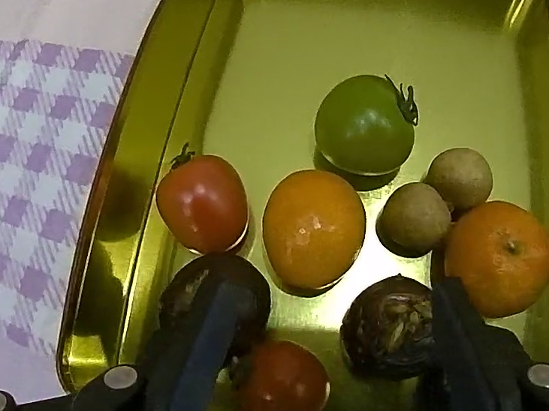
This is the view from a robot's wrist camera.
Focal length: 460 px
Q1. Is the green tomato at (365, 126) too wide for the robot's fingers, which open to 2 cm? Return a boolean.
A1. True

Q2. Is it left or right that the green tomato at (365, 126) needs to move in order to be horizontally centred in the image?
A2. Left

